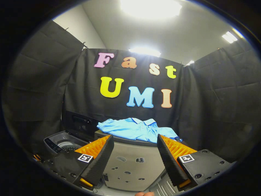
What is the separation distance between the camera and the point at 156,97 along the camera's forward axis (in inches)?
45.73

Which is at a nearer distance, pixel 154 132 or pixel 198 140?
pixel 154 132

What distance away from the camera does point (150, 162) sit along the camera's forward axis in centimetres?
28.5

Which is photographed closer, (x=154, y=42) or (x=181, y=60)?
(x=154, y=42)

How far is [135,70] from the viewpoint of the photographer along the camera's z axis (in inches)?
47.86

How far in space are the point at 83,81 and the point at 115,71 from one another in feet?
1.590

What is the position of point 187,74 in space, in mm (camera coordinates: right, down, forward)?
(873, -442, 1125)

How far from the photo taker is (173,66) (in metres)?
1.238

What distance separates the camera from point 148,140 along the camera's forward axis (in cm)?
31.0

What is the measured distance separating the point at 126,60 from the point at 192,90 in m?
1.071

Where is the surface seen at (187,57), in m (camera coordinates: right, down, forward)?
(1.796, -1.553, 2.125)

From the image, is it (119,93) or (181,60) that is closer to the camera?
(119,93)

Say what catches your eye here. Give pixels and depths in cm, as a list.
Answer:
- grey cabinet (133, 163): 29.2 cm

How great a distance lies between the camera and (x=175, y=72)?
121.6cm

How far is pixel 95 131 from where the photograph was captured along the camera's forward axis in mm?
550

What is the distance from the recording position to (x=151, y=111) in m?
1.137

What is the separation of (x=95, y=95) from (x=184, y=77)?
53.37 inches

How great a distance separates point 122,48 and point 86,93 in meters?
2.237
